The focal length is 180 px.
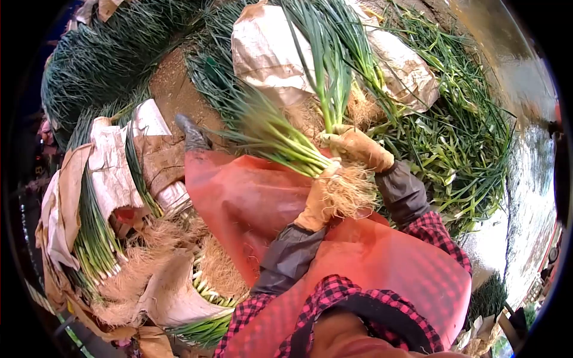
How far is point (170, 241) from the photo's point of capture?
0.485 m

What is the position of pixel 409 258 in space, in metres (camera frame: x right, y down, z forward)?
(0.169, 0.107, 0.199)

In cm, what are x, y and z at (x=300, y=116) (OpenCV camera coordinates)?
(3.6, -19.7, 52.7)

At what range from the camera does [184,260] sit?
0.574 metres

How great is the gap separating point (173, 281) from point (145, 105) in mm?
909

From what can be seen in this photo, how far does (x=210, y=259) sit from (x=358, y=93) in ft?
2.436

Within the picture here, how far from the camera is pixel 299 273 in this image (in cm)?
33.7

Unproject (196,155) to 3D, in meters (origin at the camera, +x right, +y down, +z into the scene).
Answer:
(-0.303, -0.084, 0.546)

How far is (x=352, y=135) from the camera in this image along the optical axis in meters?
0.350

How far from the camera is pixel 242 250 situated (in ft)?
1.446

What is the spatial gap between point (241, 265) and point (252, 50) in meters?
0.662

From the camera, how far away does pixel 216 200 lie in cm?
39.2

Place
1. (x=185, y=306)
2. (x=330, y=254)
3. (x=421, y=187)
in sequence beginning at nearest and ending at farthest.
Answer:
(x=330, y=254), (x=421, y=187), (x=185, y=306)

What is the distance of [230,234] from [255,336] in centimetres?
25.3

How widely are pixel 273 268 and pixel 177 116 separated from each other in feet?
2.515

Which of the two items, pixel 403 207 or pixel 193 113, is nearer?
pixel 403 207

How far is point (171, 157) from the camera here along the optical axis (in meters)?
0.674

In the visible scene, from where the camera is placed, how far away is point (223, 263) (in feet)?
1.839

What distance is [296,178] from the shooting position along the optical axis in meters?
0.489

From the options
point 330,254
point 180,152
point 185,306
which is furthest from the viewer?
point 180,152

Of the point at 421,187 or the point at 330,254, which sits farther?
the point at 421,187

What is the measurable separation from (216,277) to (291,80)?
0.649 meters
